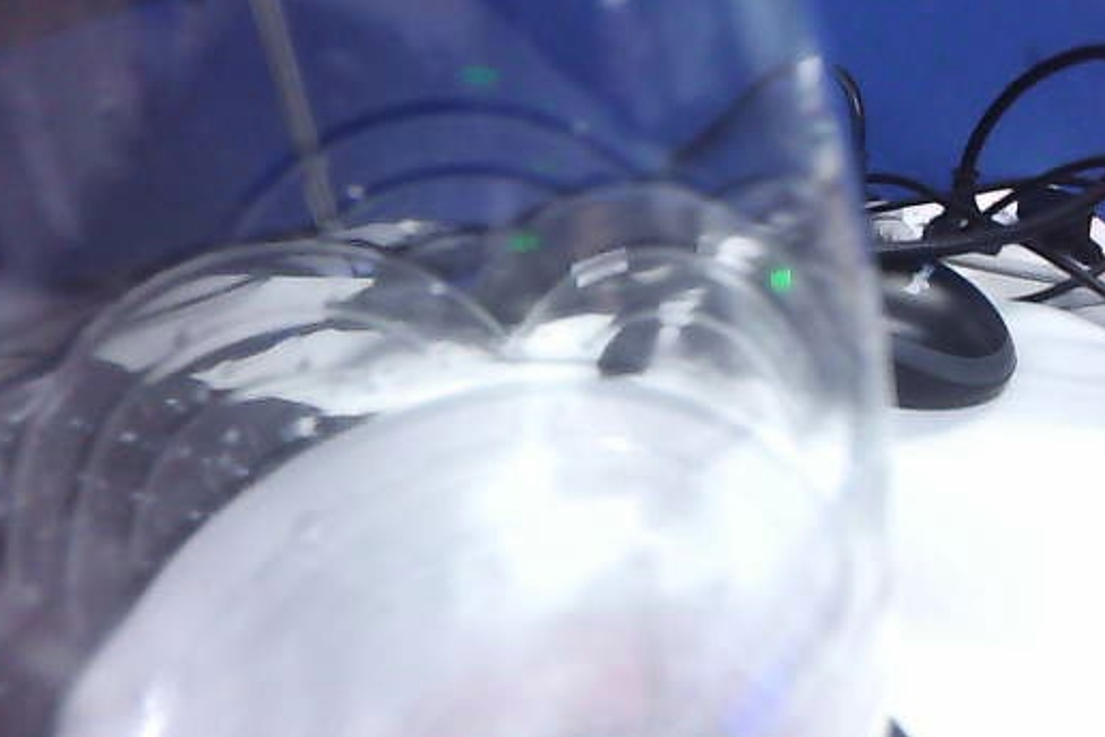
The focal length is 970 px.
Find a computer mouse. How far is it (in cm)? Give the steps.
Location: (951, 339)
Opposite edges: (940, 265), (959, 405)
Apparent span = sqrt((959 - 940)^2 + (405 - 265)^2) = 141 px
Real span ≈ 4.3 cm
Distance from the camera = focal length * real span / apparent span = 970 * 4.3 / 141 = 29.6 cm
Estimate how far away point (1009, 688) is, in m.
0.21
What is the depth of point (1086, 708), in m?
0.20
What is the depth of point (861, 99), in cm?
49.5
